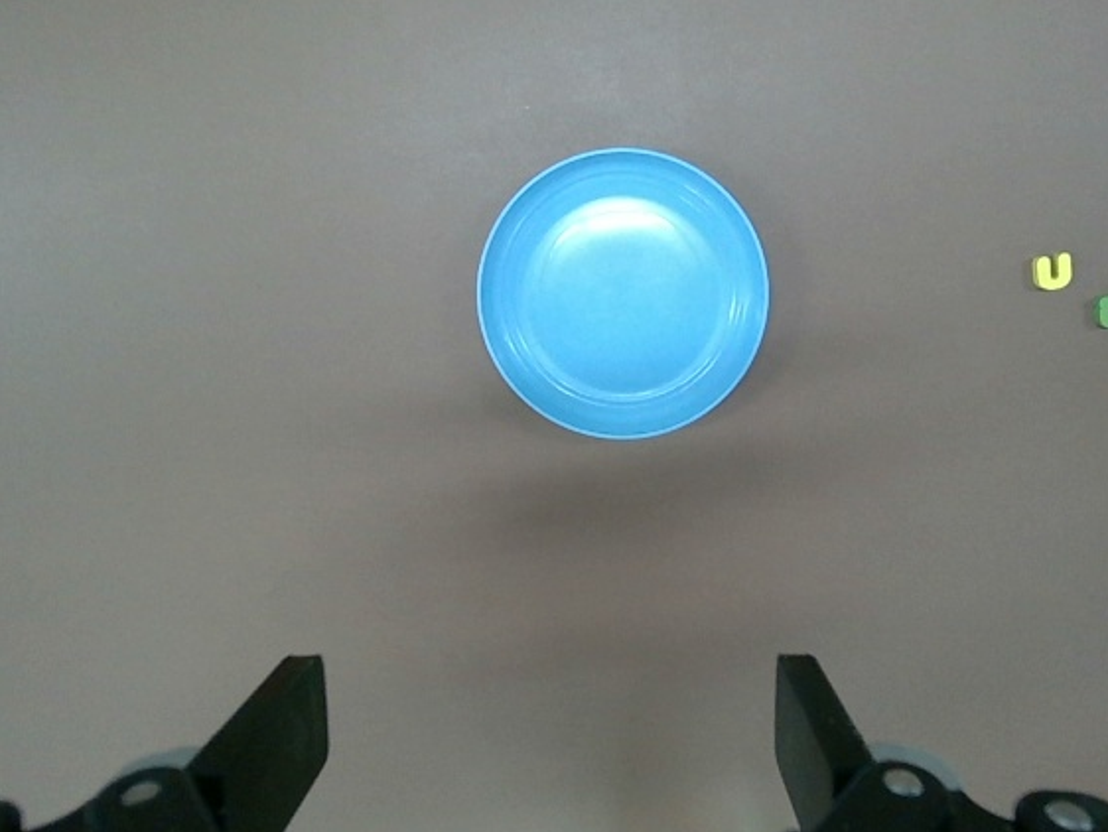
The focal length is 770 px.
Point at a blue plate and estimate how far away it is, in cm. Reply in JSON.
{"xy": [623, 286], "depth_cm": 53.4}
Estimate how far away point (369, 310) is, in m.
0.55
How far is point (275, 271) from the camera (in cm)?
54.0
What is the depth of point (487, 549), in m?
0.58
